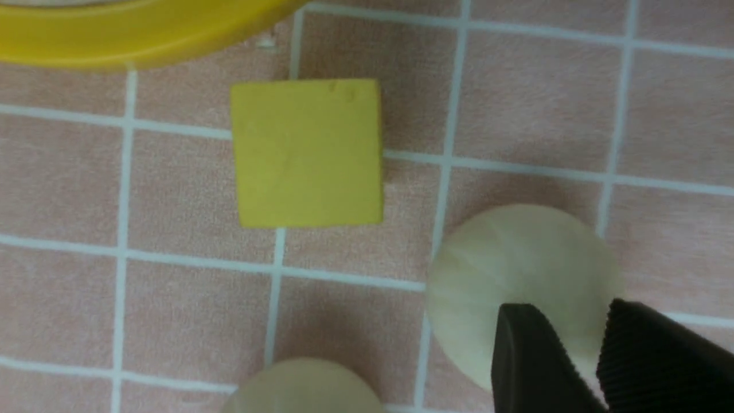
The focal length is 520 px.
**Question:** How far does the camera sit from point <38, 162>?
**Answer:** 14.6 cm

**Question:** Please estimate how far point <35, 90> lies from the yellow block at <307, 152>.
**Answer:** 9.0 cm

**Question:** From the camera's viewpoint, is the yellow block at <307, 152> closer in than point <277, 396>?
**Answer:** Yes

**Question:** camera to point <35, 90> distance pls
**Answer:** 14.3 cm

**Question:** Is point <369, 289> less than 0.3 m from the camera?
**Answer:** Yes

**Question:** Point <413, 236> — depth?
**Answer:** 14.1 cm

